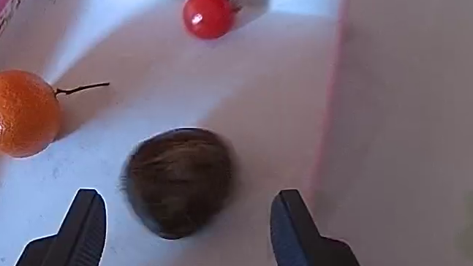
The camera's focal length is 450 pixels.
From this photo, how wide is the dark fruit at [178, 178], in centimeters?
4 cm

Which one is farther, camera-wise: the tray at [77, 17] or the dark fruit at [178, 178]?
the tray

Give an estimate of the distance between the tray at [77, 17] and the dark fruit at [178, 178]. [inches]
5 in

